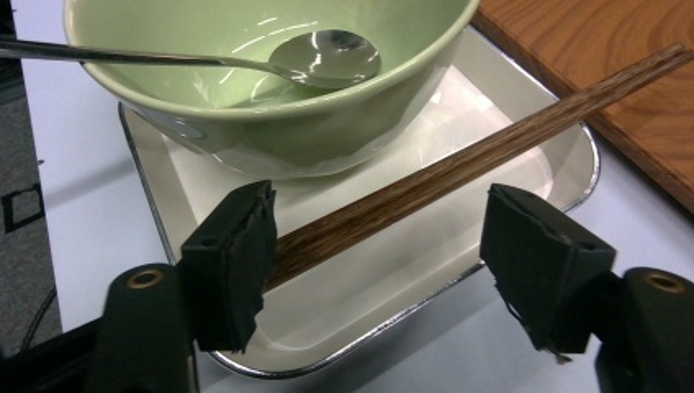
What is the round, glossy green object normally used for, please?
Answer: It is normally used for holding or serving food, such as soup or rice.
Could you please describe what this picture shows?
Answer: A robot gripper's two dark jaws are held over a pale metal-rimmed tray with a green bowl, a metal spoon and brown wooden chopsticks, on a white table beside a wooden board or tray.
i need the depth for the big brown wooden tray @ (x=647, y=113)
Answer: 14.9 cm
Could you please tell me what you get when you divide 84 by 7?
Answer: Dividing 84 by 7 gives 12.
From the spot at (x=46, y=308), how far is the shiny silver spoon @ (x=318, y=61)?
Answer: 92.3 cm
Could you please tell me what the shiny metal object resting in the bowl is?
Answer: A spoon
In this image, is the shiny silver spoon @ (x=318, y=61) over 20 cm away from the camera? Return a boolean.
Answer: false
